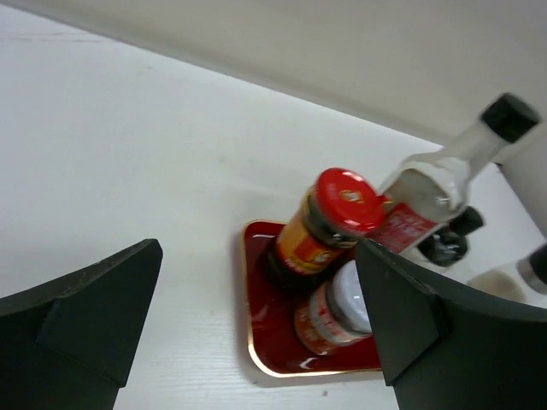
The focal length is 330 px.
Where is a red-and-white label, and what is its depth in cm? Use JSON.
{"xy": [403, 226], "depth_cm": 28.6}
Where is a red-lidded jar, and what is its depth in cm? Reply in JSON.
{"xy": [340, 209], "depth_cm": 26.4}
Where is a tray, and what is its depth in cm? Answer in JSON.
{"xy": [278, 354], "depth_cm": 31.6}
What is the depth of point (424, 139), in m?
0.735
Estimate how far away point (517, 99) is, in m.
0.230
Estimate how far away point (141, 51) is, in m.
0.524
